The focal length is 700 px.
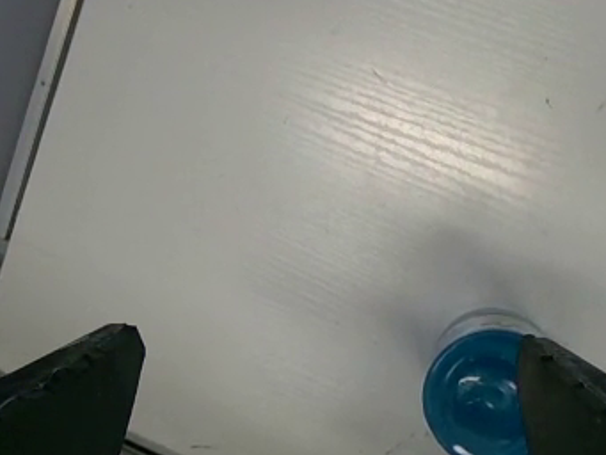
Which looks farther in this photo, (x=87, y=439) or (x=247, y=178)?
(x=247, y=178)

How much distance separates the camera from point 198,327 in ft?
1.341

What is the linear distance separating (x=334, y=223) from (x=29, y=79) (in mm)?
221

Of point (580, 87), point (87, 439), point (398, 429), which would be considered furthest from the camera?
point (398, 429)

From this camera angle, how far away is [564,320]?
0.359 metres

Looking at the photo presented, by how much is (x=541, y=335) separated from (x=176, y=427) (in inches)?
8.56

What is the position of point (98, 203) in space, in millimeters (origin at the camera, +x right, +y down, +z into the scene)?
(-119, -14, 421)

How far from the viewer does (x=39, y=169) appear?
0.429 m

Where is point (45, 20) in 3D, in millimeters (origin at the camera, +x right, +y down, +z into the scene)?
(-159, -128, 450)

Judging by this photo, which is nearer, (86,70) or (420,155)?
(420,155)

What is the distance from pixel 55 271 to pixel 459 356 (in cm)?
25.3

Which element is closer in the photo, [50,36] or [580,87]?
[580,87]

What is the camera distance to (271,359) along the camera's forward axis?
1.309ft

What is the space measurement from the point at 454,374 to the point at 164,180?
0.204 meters

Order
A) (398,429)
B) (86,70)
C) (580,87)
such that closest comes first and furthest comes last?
(580,87)
(398,429)
(86,70)

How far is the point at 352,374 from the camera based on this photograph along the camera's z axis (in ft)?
1.273

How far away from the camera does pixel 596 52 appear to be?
35.2 centimetres

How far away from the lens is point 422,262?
37.6 centimetres

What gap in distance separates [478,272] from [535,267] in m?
0.030

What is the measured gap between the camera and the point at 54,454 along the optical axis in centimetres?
11.1

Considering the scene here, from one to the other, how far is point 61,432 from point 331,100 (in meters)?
0.296

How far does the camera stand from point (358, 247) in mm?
385

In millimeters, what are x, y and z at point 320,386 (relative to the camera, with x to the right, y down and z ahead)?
(10, 90, 393)
